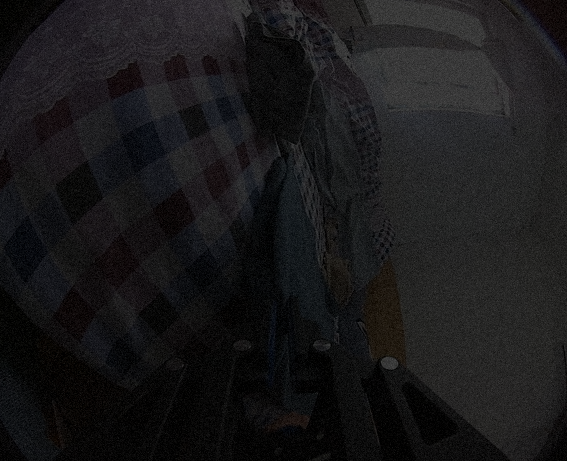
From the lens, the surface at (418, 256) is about 5.2 ft away.
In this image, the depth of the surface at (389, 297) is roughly 4.5 ft.
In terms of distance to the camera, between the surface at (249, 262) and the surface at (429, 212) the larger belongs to the surface at (429, 212).
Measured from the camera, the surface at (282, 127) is 0.8 ft away.
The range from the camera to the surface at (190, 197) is 0.4 ft.
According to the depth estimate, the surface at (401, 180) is 4.6 ft from the camera.
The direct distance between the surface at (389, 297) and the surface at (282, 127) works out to 4.8 ft.
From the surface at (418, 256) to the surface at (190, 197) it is 6.3 ft.
